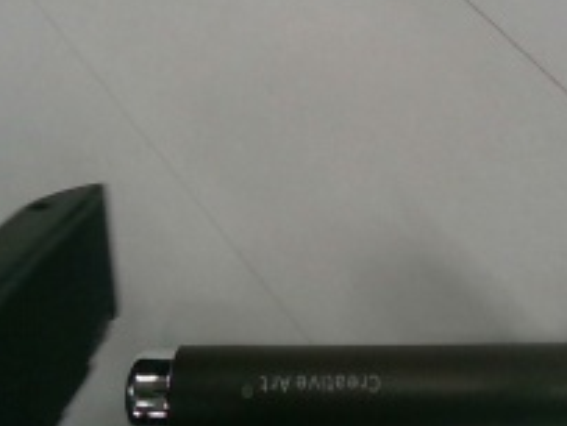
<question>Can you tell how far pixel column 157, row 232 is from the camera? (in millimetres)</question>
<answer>Approx. 160 millimetres.</answer>
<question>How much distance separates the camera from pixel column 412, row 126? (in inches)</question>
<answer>Approx. 6.2 inches.</answer>
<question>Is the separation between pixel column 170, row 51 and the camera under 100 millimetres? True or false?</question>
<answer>False.</answer>
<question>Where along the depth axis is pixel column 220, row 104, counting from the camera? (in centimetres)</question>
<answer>Approx. 16.5 centimetres.</answer>
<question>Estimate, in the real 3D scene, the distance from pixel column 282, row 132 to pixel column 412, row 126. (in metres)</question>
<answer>Approx. 0.035 metres.</answer>
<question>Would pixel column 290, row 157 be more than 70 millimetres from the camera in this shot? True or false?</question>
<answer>True.</answer>
